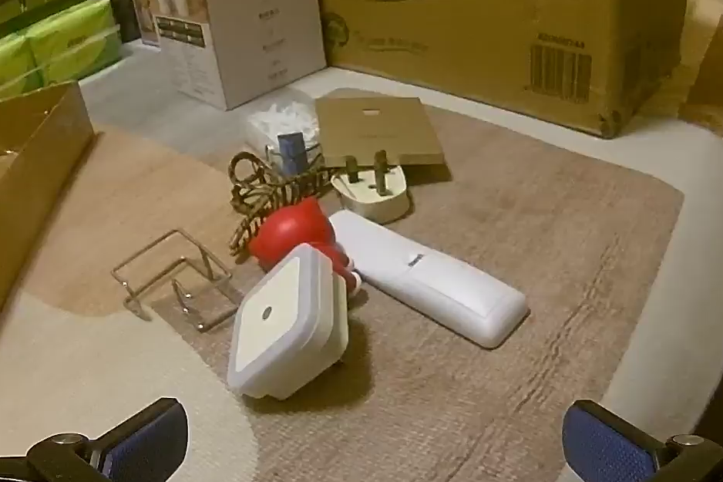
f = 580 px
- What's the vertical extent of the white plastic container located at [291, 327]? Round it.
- about 2 inches
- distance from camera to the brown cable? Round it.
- about 15 inches
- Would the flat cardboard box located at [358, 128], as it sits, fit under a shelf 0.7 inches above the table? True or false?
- false
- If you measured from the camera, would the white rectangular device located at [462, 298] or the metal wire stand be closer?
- the white rectangular device
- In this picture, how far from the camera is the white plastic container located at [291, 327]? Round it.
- about 10 inches
